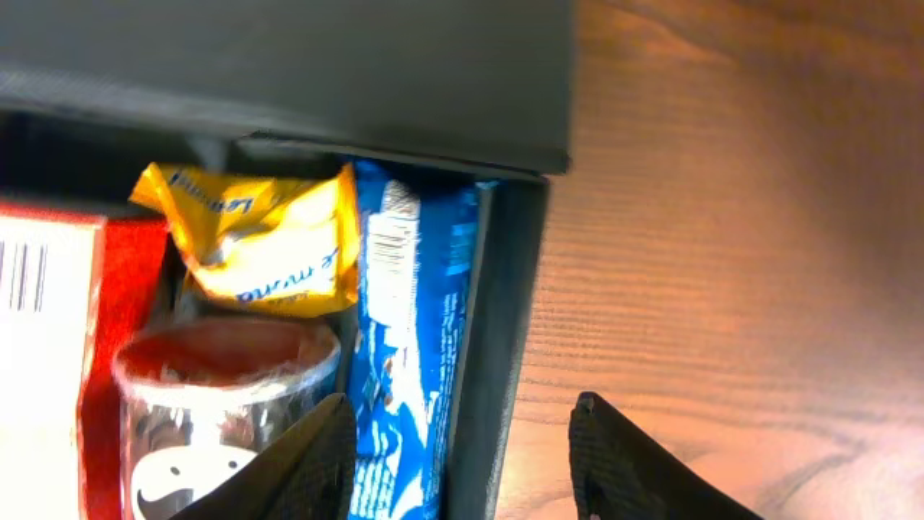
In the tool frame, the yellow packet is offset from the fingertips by 0.06 m left, 0.02 m up and 0.07 m forward.
